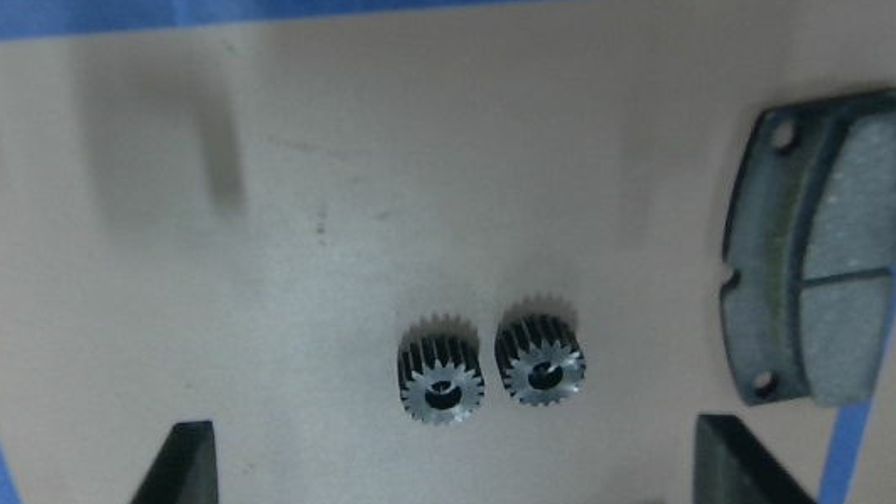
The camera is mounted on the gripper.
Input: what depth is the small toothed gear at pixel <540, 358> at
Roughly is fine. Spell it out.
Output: Eight inches.
